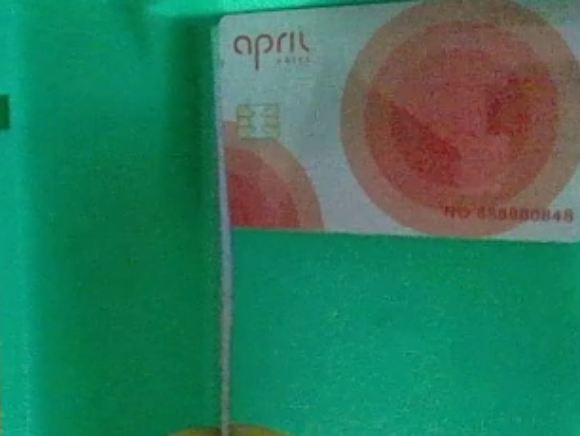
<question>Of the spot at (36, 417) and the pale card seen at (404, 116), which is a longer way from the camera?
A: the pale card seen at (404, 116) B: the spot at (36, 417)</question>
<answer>A</answer>
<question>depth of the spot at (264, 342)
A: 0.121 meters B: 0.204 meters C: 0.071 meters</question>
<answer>B</answer>
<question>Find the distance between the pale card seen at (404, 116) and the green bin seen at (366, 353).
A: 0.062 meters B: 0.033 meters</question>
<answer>A</answer>
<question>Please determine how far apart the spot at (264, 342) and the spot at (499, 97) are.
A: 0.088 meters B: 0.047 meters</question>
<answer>A</answer>
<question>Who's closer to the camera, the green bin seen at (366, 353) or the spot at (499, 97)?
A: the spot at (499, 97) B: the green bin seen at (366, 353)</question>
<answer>A</answer>
